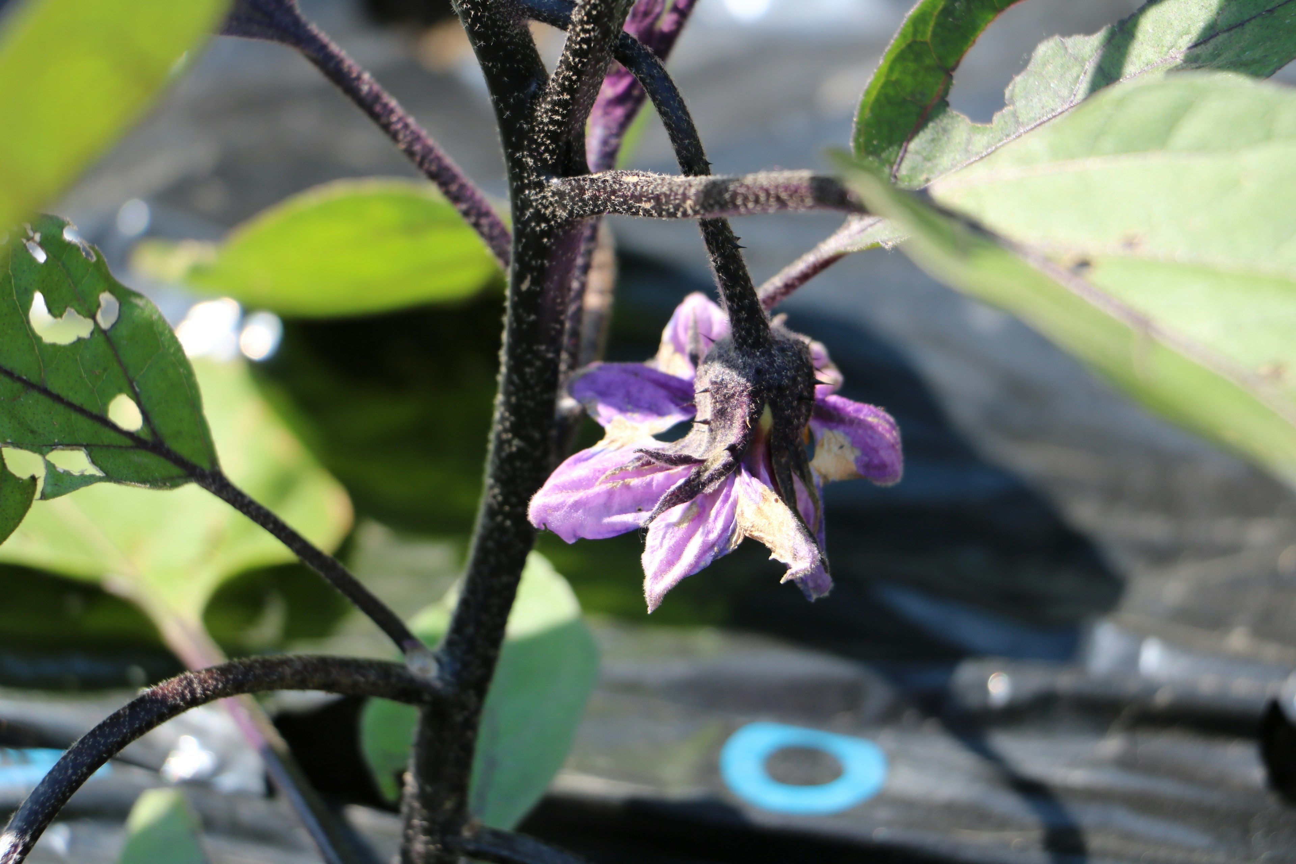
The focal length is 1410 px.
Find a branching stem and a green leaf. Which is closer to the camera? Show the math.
Branching stem: pixel (315, 562), depth ≈ 17.6 cm
Green leaf: pixel (337, 251), depth ≈ 34.4 cm
Depths: 17.6 < 34.4
Closer to the camera: branching stem
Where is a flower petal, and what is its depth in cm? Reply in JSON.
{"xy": [600, 494], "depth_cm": 15.8}
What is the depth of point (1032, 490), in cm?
42.4
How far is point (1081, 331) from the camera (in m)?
0.113
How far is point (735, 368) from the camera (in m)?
0.153
